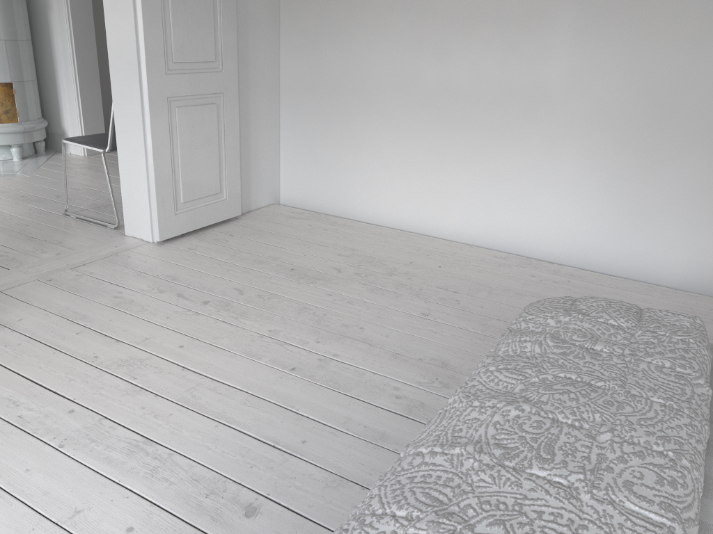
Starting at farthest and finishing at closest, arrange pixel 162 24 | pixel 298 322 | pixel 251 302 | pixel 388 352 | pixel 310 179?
pixel 310 179 > pixel 162 24 > pixel 251 302 > pixel 298 322 > pixel 388 352

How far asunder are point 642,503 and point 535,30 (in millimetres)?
2842

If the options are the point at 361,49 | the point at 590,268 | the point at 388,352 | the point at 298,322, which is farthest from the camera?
the point at 361,49

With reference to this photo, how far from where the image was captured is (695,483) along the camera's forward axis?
32.4 inches

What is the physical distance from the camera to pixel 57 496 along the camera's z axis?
1.56m

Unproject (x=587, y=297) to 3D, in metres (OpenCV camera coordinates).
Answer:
(0.52, 0.07, 1.39)

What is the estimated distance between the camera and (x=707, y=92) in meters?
2.81

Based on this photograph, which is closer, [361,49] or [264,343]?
[264,343]

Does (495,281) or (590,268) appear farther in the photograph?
(590,268)

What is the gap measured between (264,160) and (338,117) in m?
0.57

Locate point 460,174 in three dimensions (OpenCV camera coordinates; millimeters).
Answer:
(597, -521, 3543)

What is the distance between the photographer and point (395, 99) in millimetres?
3622

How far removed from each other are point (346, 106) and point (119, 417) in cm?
249

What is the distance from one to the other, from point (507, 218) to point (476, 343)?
49.3 inches

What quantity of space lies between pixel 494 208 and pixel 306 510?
7.68 ft

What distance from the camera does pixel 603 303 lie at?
1352mm

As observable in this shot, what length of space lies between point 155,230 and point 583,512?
2950 mm

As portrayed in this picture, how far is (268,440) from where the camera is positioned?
181 centimetres

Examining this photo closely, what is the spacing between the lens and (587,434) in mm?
878

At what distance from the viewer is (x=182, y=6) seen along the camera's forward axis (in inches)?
123

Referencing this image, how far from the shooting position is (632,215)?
313cm

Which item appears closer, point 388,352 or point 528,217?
point 388,352

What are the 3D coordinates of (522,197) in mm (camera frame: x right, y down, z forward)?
(913, -369, 3395)
